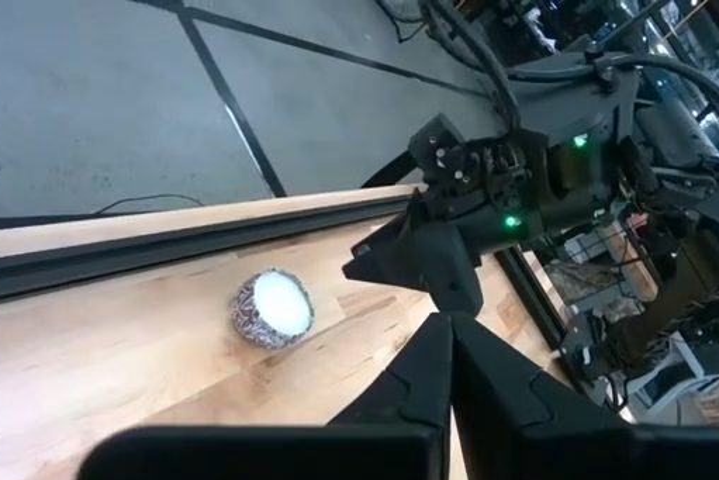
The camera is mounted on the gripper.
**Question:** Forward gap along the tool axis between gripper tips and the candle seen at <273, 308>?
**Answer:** The candle seen at <273, 308> is 22.3 cm ahead.

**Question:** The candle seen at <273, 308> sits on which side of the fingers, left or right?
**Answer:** From what I can see, left.

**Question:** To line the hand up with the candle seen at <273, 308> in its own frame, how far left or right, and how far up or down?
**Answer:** It's 11.7 cm left and 10.3 cm down in the gripper's frame.

